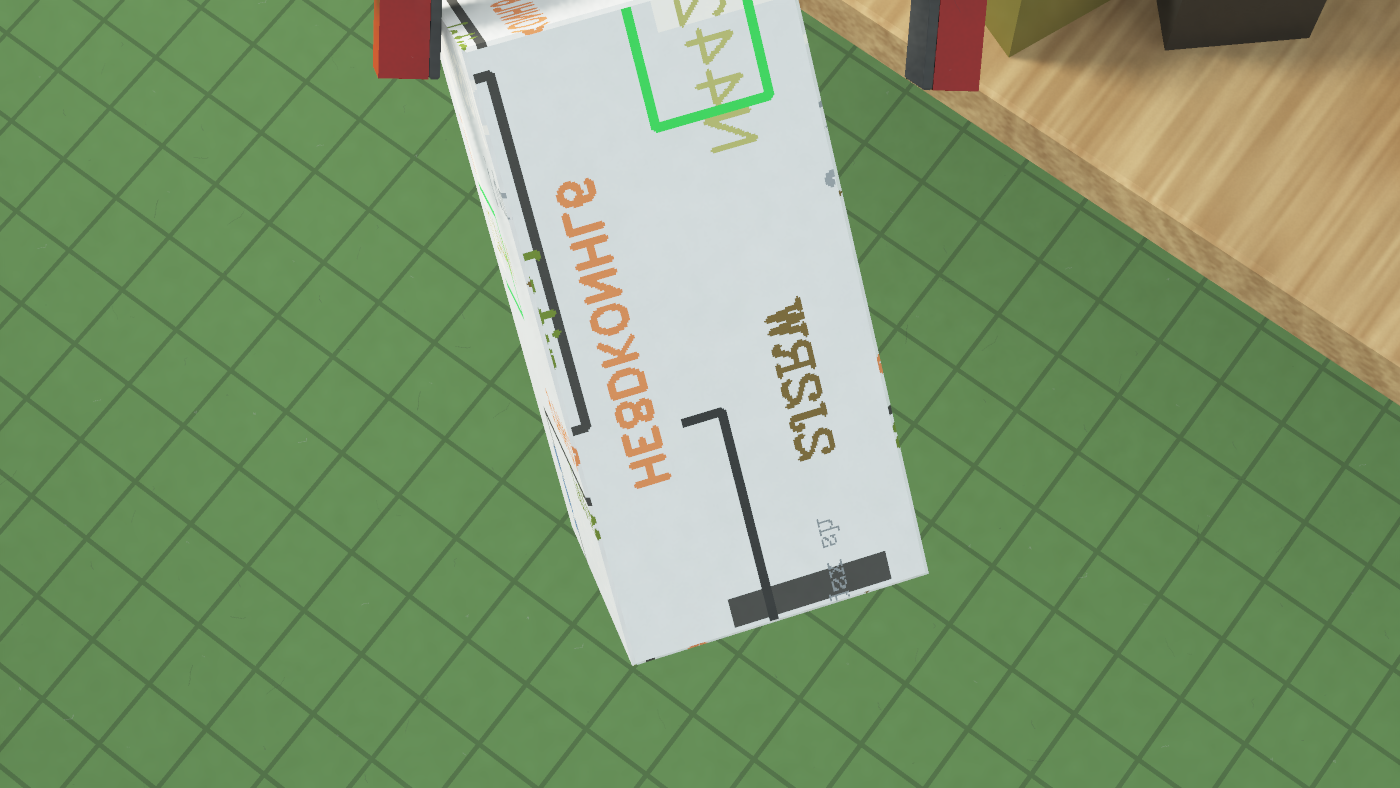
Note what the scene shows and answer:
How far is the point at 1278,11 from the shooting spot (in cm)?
83.5

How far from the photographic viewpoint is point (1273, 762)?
5.104 ft

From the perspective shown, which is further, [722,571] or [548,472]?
[548,472]

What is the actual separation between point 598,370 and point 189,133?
1.30 m

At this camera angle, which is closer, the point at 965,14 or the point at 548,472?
the point at 965,14

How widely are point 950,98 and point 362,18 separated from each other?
0.93 meters

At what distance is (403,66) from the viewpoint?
0.48 meters

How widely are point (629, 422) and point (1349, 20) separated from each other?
0.47 meters

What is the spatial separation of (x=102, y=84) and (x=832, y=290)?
133.8 centimetres

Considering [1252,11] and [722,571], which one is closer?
[722,571]

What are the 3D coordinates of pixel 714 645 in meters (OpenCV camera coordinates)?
(0.009, 0.160, 1.586)

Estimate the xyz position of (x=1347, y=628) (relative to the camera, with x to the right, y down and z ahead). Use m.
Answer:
(0.411, 0.149, 1.583)

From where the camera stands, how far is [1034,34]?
2.791 feet

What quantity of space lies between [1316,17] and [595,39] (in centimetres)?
45.8

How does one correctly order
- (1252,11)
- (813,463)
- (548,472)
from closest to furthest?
(813,463) → (1252,11) → (548,472)

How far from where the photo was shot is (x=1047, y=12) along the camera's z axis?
83.9 centimetres

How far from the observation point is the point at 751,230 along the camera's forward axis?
0.47m

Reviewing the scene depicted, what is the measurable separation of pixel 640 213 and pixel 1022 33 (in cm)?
41.1

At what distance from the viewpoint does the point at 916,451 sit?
1.63 m

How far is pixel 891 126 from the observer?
1.70m

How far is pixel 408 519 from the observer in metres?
1.62

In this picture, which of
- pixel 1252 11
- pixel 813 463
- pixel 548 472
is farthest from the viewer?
pixel 548 472

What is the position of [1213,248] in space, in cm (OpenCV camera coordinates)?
(17.2, -4.9, 83.7)
